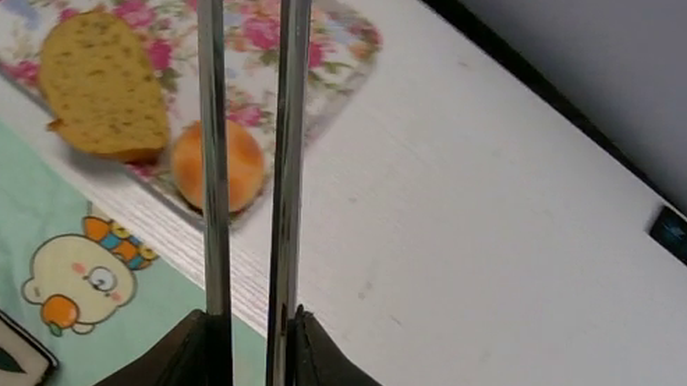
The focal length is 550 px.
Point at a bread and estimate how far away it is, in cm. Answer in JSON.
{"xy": [102, 92], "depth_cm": 37.0}
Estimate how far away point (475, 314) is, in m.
0.421
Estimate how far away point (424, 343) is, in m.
0.411
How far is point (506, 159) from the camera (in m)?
0.447
